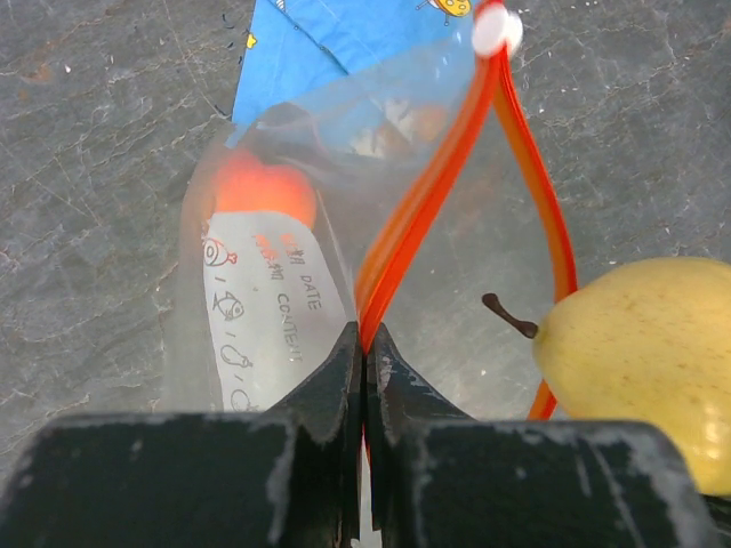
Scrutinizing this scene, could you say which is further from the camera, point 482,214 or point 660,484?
point 482,214

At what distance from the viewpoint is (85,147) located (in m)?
0.34

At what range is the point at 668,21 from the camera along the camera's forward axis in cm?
38.5

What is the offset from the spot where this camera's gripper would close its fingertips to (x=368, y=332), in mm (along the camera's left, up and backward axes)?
(-1, 2, 21)

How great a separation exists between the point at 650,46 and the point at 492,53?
13.10 inches

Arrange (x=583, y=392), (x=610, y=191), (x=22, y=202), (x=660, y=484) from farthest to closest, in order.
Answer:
(x=610, y=191)
(x=22, y=202)
(x=583, y=392)
(x=660, y=484)

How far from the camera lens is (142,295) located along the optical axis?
0.34 m

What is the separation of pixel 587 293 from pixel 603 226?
0.28 metres

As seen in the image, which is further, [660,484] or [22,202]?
[22,202]

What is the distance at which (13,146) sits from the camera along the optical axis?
0.33 metres

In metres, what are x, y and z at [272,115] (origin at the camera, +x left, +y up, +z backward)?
(0.079, 0.124, -0.349)

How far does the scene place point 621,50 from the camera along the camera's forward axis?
381 millimetres

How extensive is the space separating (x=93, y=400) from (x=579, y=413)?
0.35 metres

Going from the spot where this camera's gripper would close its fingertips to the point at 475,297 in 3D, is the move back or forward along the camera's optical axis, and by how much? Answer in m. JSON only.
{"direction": "forward", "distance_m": 0.225}

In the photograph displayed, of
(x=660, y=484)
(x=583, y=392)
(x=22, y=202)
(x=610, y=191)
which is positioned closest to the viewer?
(x=660, y=484)

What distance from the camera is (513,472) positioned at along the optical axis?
31 millimetres

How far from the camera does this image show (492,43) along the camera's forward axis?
0.490 feet

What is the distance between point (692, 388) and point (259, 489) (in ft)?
0.42

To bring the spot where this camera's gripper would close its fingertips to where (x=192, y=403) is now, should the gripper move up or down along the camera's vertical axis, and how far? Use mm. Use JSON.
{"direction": "down", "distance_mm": 85}

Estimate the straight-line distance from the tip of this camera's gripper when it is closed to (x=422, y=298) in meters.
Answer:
0.23

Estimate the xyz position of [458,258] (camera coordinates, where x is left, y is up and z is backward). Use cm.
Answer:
(-7.2, 1.2, -37.2)

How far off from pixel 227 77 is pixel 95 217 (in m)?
0.15

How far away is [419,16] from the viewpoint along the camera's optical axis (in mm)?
349

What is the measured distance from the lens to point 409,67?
353mm

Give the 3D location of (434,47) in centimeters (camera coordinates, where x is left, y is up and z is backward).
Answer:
(-4.9, 17.9, -35.0)

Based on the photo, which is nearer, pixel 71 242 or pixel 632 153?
pixel 71 242

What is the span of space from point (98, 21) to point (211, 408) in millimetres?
311
